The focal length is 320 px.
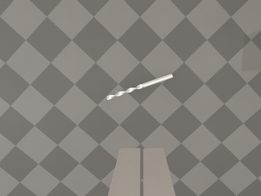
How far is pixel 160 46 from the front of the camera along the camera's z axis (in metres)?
0.225

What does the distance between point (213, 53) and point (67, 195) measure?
0.530ft

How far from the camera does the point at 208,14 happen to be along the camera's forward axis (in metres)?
0.218

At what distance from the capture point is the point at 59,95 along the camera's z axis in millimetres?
236

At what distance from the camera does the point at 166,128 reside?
24.2 centimetres

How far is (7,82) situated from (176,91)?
0.404 feet

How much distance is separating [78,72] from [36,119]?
0.049 metres

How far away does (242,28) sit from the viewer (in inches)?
8.69

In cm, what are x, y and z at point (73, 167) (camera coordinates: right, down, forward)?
(-4.5, 5.5, 25.2)

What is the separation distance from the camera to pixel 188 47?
0.738ft

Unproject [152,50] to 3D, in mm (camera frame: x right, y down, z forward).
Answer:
(16, -34, 226)

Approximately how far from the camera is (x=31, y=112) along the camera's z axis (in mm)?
240

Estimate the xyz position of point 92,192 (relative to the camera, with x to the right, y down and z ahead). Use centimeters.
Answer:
(-3.1, 7.7, 25.9)

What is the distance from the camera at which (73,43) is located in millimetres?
225

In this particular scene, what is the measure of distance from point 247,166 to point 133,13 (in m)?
0.151

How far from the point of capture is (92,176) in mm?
254

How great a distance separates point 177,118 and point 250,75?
6.3cm

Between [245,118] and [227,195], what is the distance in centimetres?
6.9
